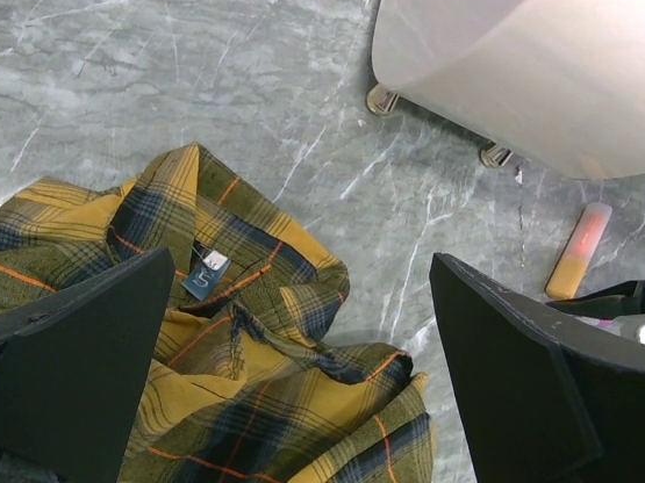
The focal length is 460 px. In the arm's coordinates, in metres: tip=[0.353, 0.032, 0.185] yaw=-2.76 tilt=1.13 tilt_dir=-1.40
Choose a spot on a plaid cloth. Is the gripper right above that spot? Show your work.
Plaid cloth: at (248, 398)
Spot straight below the gripper: (214, 278)
Error right in the picture ≈ 0.029 m
Error up in the picture ≈ -0.073 m
Picture right, in the arm's axes = (cos(yaw), sin(yaw)) = (cos(-2.76), sin(-2.76)) = (-0.928, -0.372)
Picture up, in the arm's axes = (-sin(yaw), cos(yaw)) = (0.372, -0.928)
Move = error right * picture right + error up * picture up = 0.029 * (-0.928, -0.372) + (-0.073) * (0.372, -0.928) = (-0.054, 0.057) m
New position = tip + move = (0.353, 0.032) + (-0.054, 0.057) = (0.299, 0.089) m
Distance to move = sqrt((-0.054)^2 + 0.057^2) = 0.079 m
Lined up (within 0.02 m)? 0.079 >= 0.02, so no
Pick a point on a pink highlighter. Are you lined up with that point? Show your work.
Pink highlighter: at (571, 267)
Spot straight below the gripper: (214, 278)
Error right in the picture ≈ 0.339 m
Error up in the picture ≈ 0.022 m
Picture right, in the arm's axes = (cos(yaw), sin(yaw)) = (cos(-2.76), sin(-2.76)) = (-0.928, -0.372)
Picture up, in the arm's axes = (-sin(yaw), cos(yaw)) = (0.372, -0.928)
Move = error right * picture right + error up * picture up = 0.339 * (-0.928, -0.372) + 0.022 * (0.372, -0.928) = (-0.306, -0.147) m
New position = tip + move = (0.353, 0.032) + (-0.306, -0.147) = (0.047, -0.115) m
Distance to move = sqrt((-0.306)^2 + (-0.147)^2) = 0.339 m
Lined up (within 0.02 m)? 0.339 >= 0.02, so no
